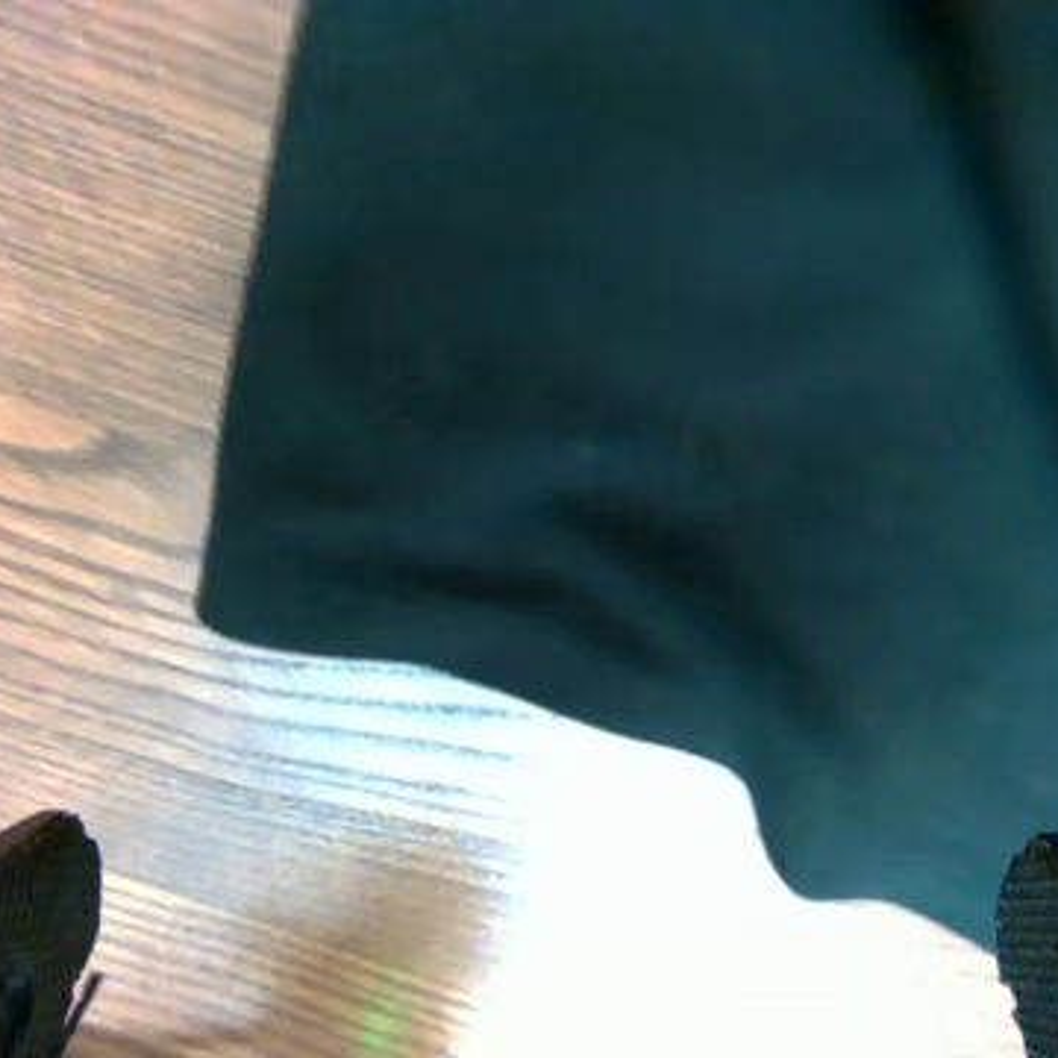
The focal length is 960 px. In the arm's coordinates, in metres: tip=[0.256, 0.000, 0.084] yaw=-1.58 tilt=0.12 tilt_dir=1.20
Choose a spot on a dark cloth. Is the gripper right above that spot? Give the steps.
Dark cloth: at (862, 412)
Where the gripper would land: (607, 507)
Offset right in the picture ~ 0.045 m
Offset up in the picture ~ 0.021 m
Picture right, in the arm's axes = (cos(yaw), sin(yaw)) = (cos(-1.58), sin(-1.58)) = (-0.009, -1.000)
Picture up, in the arm's axes = (-sin(yaw), cos(yaw)) = (1.000, -0.009)
Move = offset right * picture right + offset up * picture up = 0.045 * (-0.009, -1.000) + 0.021 * (1.000, -0.009) = (0.021, -0.045) m
Target = tip + move = (0.256, 0.000) + (0.021, -0.045) = (0.277, -0.045) m
Distance to move = sqrt(0.021**2 + (-0.045)**2) = 0.050 m
Lined up (within 0.02 m)? 0.050 >= 0.02, so no
